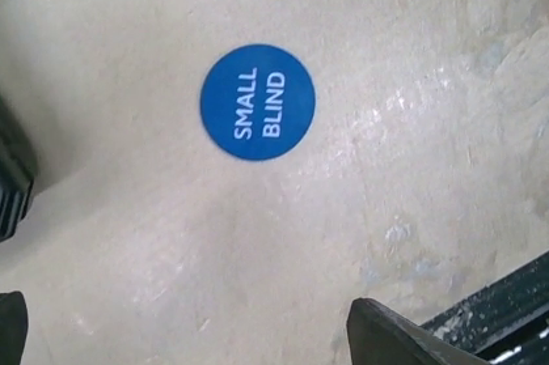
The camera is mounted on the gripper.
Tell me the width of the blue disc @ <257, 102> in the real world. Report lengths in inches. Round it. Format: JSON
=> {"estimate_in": 2}
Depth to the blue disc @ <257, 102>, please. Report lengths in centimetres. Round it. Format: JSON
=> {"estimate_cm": 24}
